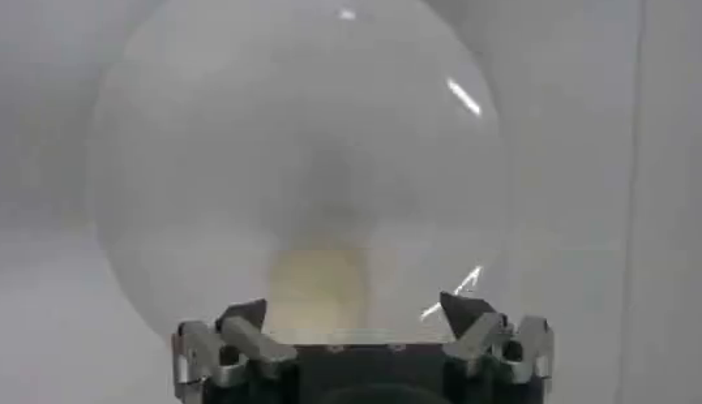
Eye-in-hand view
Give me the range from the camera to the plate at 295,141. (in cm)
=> 32.0 cm
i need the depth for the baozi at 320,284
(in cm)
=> 32.7 cm
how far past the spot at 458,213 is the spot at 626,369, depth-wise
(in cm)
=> 6.8 cm
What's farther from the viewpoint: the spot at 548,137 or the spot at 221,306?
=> the spot at 548,137
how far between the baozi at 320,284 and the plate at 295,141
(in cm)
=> 11.1 cm
